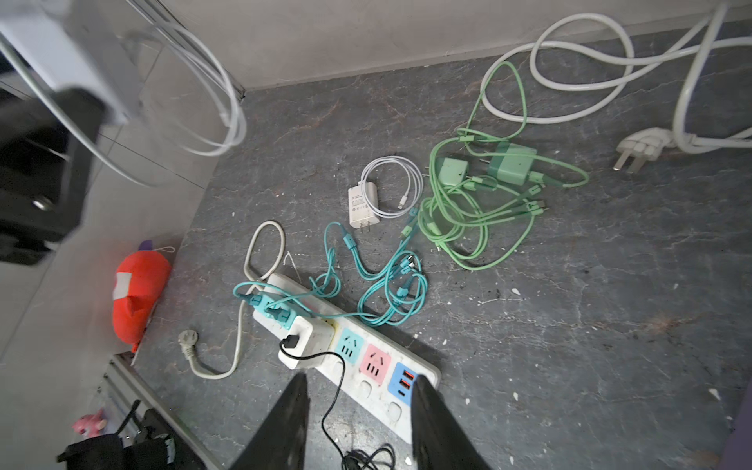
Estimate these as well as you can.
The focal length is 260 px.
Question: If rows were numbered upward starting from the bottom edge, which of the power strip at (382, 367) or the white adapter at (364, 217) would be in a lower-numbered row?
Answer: The power strip.

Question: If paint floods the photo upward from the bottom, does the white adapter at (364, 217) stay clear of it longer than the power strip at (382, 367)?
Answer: Yes.

